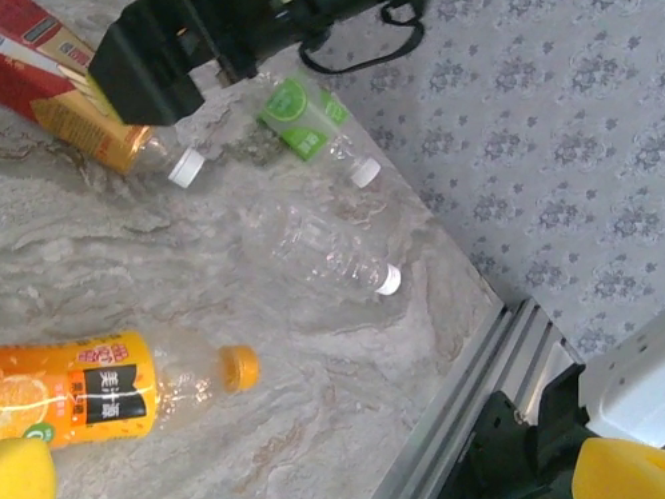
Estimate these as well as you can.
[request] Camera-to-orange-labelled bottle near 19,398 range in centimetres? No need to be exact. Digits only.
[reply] 23
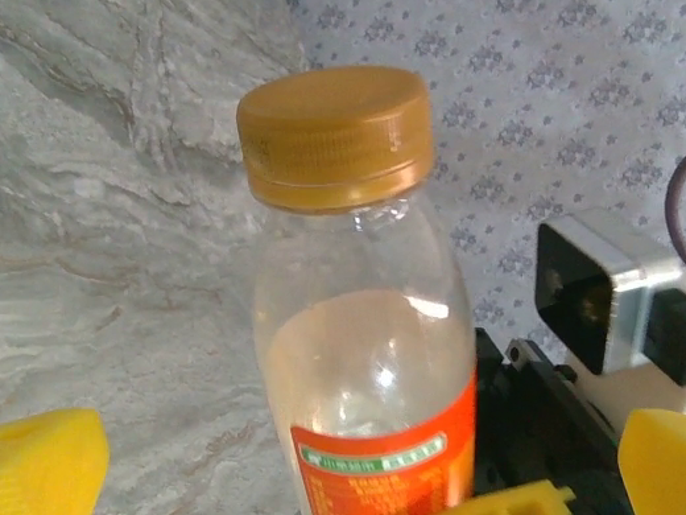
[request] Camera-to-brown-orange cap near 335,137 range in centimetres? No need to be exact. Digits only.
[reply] 9
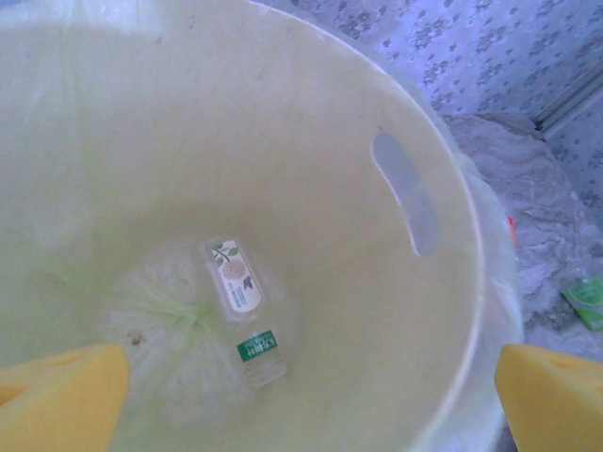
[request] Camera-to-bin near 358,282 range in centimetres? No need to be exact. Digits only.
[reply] 29
